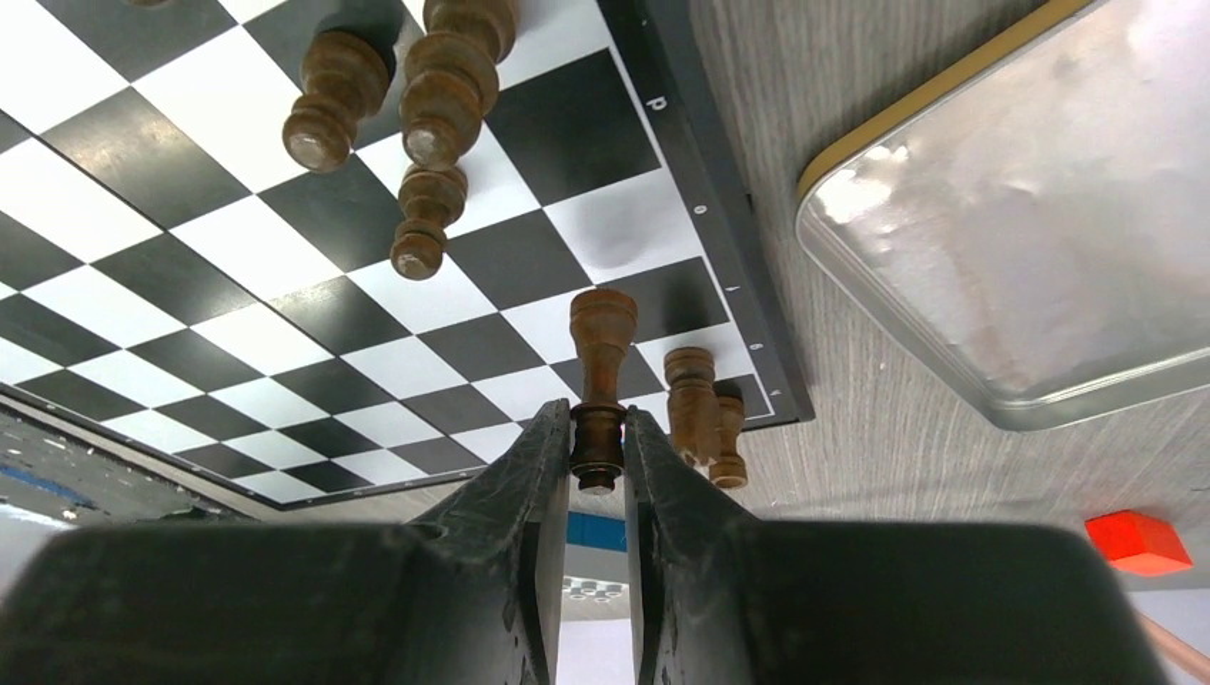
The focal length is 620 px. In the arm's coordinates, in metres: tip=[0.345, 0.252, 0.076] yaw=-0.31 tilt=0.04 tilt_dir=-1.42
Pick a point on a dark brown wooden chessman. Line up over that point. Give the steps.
Dark brown wooden chessman: pixel (602, 307)
Where the gripper would land: (595, 281)
Offset right in the picture ≈ 0.003 m
Offset up in the picture ≈ 0.015 m (as if seen from straight overhead; perspective puts the point's pixel below the landing spot)
Picture right, in the arm's axes = (cos(yaw), sin(yaw)) = (cos(-0.31), sin(-0.31)) = (0.952, -0.305)
Picture up, in the arm's axes = (-sin(yaw), cos(yaw)) = (0.305, 0.952)
Move = offset right × picture right + offset up × picture up = 0.003 × (0.952, -0.305) + 0.015 × (0.305, 0.952) = (0.007, 0.013) m
Goal = tip + move = (0.345, 0.252) + (0.007, 0.013) = (0.352, 0.265) m
Length of the move = √(0.007² + 0.013²) = 0.015 m
Already lined up (within 0.02 m)? 0.015 < 0.02, so yes
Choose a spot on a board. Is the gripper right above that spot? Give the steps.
Board: pixel (220, 331)
Where the gripper would land: (595, 281)
Offset right in the picture ≈ -0.121 m
Offset up in the picture ≈ -0.026 m
Picture right, in the arm's axes = (cos(yaw), sin(yaw)) = (cos(-0.31), sin(-0.31)) = (0.952, -0.305)
Picture up, in the arm's axes = (-sin(yaw), cos(yaw)) = (0.305, 0.952)
Move = offset right × picture right + offset up × picture up = -0.121 × (0.952, -0.305) + (-0.026) × (0.305, 0.952) = (-0.123, 0.012) m
Goal = tip + move = (0.345, 0.252) + (-0.123, 0.012) = (0.222, 0.264) m
Length of the move = √((-0.123)² + 0.012²) = 0.124 m
Lined up (within 0.02 m)? 0.124 ≥ 0.02, so no
